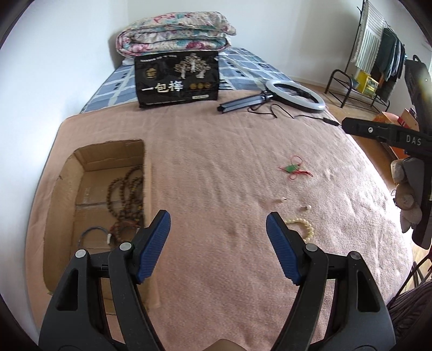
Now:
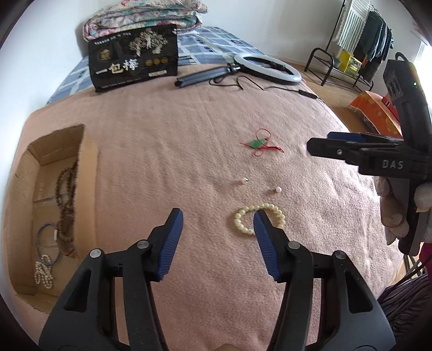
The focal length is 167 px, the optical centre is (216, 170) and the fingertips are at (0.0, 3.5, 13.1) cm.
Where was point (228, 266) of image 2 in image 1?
[270, 267]
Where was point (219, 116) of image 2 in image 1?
[259, 143]
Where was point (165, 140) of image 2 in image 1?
[216, 161]
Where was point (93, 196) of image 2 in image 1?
[150, 206]
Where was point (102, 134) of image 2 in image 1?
[152, 150]
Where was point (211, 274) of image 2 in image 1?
[257, 274]
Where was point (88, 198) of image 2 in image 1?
[149, 208]
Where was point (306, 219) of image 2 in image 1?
[329, 231]
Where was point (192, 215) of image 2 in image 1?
[242, 226]
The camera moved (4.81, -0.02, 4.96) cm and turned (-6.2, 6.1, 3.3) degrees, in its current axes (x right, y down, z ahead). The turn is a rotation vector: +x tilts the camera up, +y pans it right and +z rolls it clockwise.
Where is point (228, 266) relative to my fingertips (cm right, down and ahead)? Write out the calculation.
Same point in image 1: (270, 267)
Lens distortion: too large to triangulate
Depth ≈ 17.3 cm
Right of the camera ≈ 1.4 cm
Down from the camera ≈ 11.3 cm
From the fingertips = (right, down, depth) - fingertips = (1.4, 11.3, 17.3) - (0.0, 3.5, 13.1) = (1.4, 7.8, 4.2) cm
Between the fingers? no
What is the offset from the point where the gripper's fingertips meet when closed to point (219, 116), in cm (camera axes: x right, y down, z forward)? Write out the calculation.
Same point in image 1: (259, 143)
Lens distortion: too large to triangulate
Depth ≈ 31.2 cm
Right of the camera ≈ 0.5 cm
Down from the camera ≈ -10.4 cm
From the fingertips = (right, down, depth) - fingertips = (0.5, -10.4, 31.2) - (0.0, 3.5, 13.1) = (0.5, -13.9, 18.1) cm
Between the fingers? no
